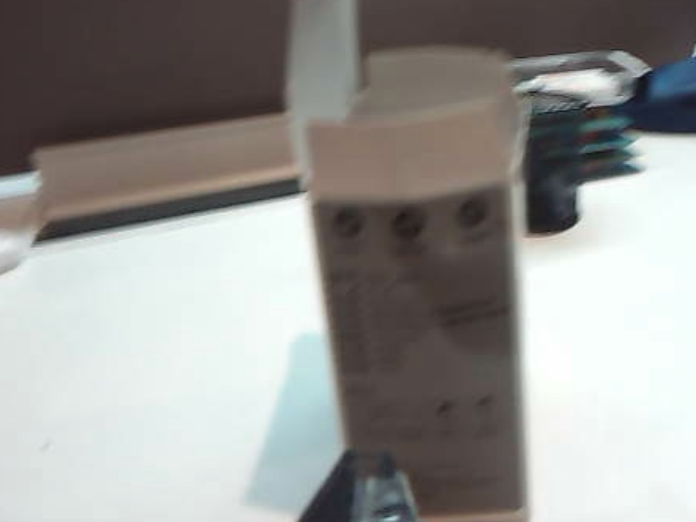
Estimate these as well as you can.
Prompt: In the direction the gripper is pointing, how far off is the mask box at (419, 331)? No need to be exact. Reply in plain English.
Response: Along where the gripper points, the separation between its tips and the mask box at (419, 331) is 0.15 m.

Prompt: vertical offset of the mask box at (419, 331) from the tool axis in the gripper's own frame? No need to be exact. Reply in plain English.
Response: The gripper's vertical error to the mask box at (419, 331), expressed in its own frame, is 0.10 m down.

